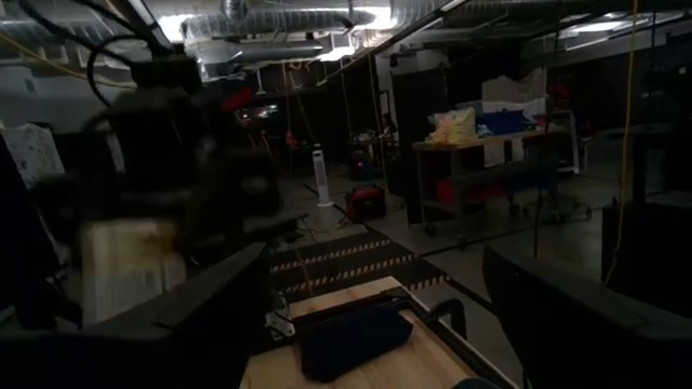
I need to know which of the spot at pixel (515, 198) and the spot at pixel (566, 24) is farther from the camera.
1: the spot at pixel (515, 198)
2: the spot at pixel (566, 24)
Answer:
2
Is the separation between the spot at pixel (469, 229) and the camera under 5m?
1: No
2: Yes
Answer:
2
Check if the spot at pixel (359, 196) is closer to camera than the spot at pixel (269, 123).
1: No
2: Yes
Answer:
2
